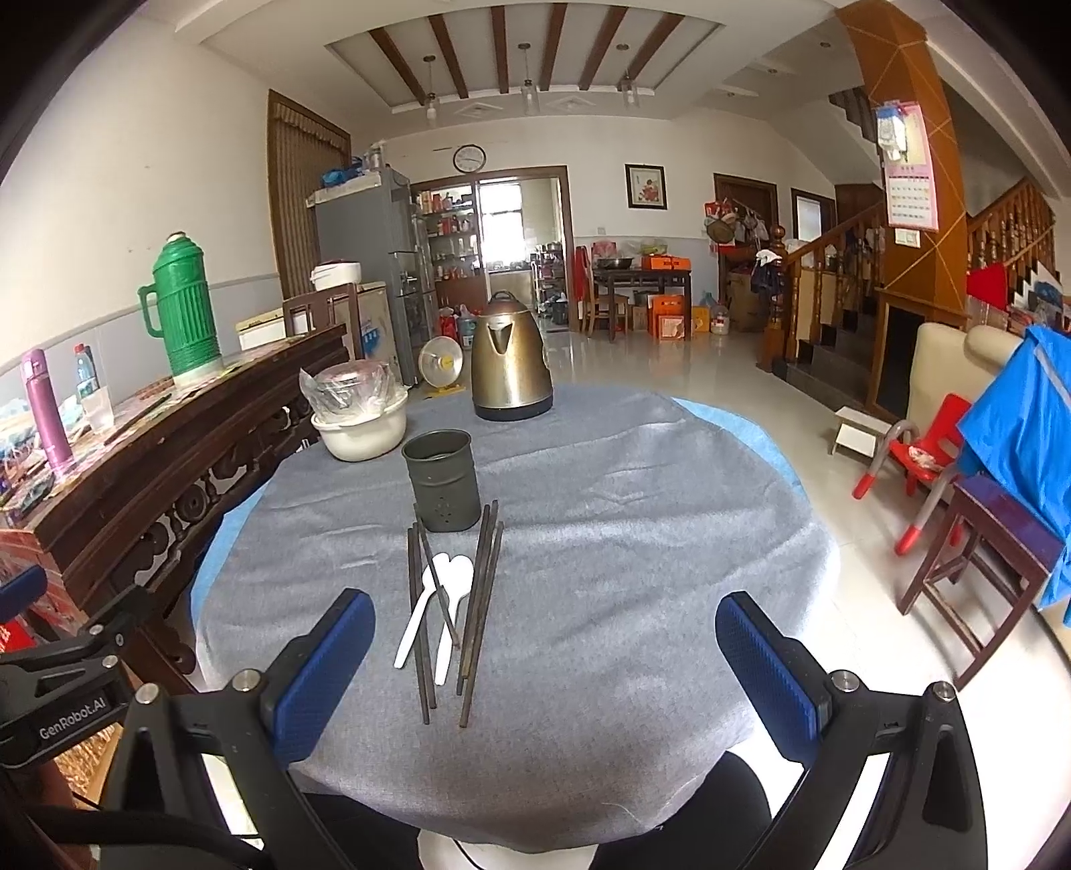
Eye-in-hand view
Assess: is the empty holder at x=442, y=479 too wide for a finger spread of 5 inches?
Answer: No
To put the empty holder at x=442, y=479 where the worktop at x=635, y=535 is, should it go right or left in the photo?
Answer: right
